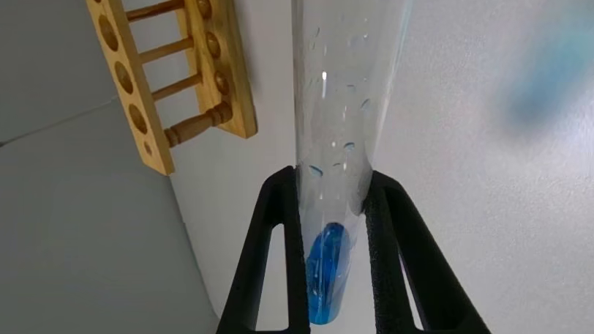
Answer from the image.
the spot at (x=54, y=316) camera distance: 22.0 inches
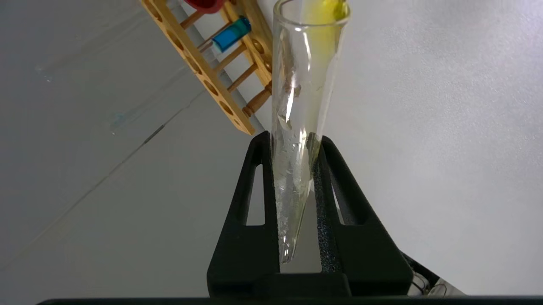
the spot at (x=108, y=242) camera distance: 20.1 inches
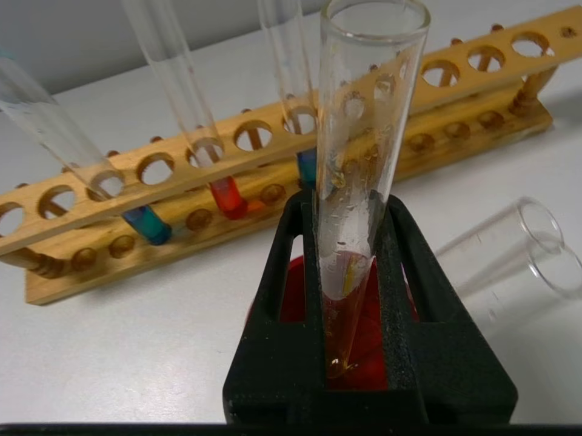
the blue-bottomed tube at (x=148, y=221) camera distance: 10.5 inches
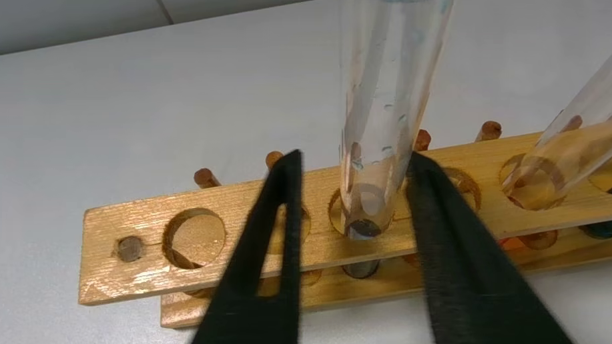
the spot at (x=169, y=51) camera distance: 12.5 inches
